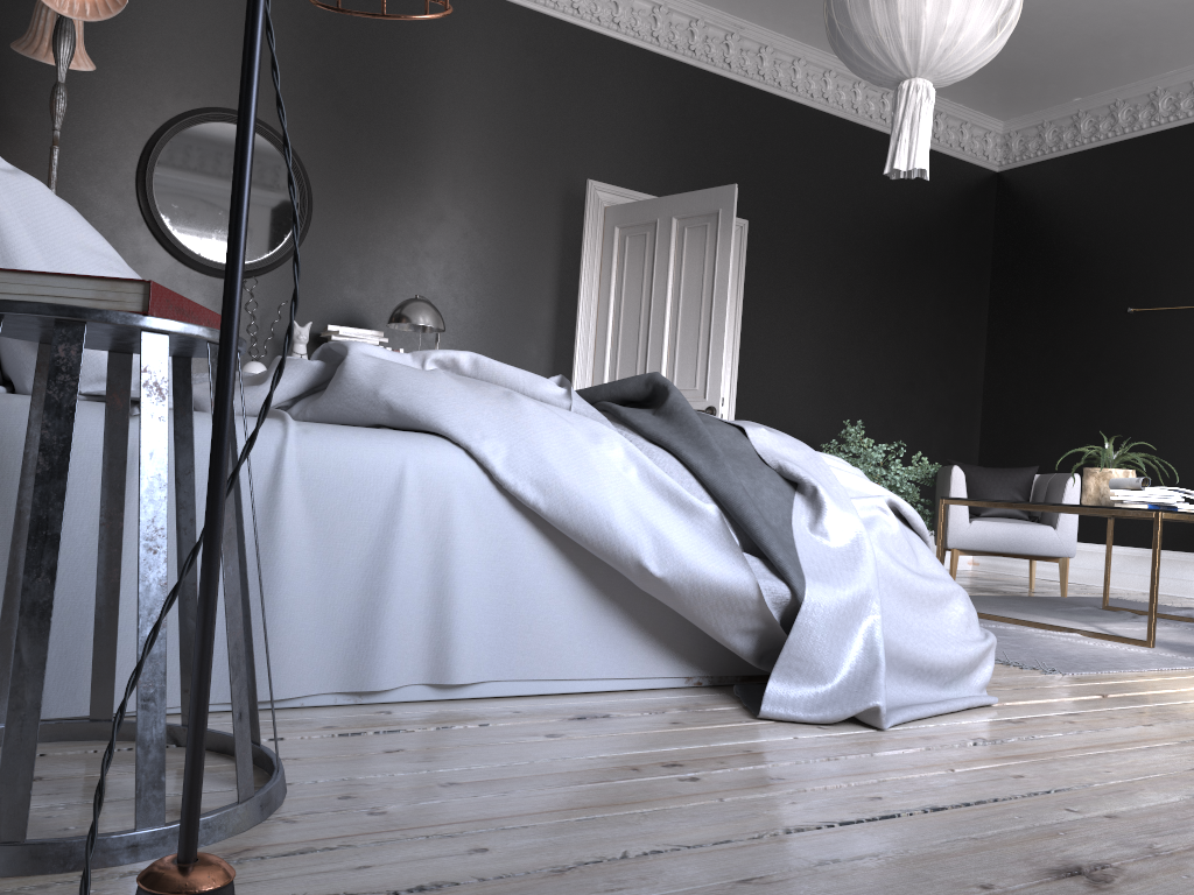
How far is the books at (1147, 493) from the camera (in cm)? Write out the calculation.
Edge pixels: (1111, 494), (1181, 494)
True span ≈ 31.5 cm
Span in pixels = 1181 − 1111 = 70 px
Focal length ≈ 1030 px
Distance = focal length × true span ÷ span in pixels = 1030 × 31.5 ÷ 70 = 463.5 cm
